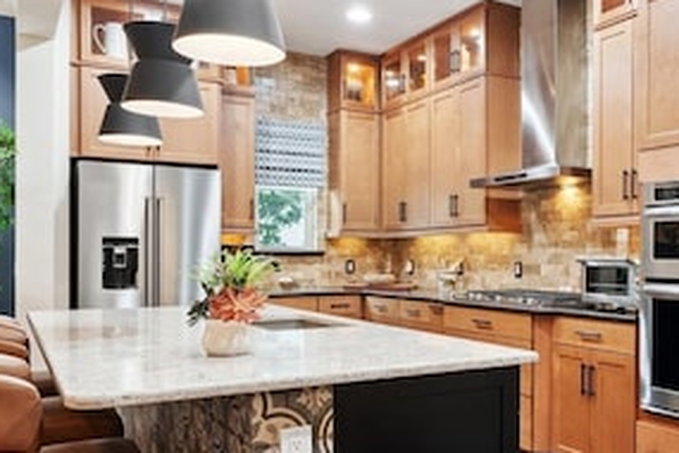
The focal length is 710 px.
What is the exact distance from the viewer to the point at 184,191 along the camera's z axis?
17.3 ft

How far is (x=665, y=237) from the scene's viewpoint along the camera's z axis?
3.06 metres

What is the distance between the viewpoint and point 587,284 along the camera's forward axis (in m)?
4.04

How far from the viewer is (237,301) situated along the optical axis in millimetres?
2126

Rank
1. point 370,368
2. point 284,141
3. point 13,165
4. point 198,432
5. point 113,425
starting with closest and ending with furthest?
1. point 370,368
2. point 198,432
3. point 113,425
4. point 13,165
5. point 284,141

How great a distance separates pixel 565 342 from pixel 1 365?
8.54 ft

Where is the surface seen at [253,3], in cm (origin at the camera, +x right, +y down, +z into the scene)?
(-24, -67, 225)

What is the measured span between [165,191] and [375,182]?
191 centimetres

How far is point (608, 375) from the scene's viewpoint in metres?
3.35

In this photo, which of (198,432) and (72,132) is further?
(72,132)

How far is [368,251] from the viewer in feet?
22.0

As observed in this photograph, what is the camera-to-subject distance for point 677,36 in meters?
3.06

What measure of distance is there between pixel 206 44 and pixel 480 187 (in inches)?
117

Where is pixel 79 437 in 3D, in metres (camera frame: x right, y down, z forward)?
(-0.93, 0.79, 2.81)

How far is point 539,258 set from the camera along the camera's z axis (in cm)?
493

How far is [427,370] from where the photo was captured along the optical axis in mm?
1825

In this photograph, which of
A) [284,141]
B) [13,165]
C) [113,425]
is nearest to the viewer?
[113,425]

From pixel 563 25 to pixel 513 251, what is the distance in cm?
169

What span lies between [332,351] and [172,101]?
4.58ft

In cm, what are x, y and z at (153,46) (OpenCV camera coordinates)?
(-71, -72, 308)

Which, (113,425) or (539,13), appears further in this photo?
(539,13)

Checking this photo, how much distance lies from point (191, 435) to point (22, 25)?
11.1 ft

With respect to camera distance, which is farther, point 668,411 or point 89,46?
point 89,46
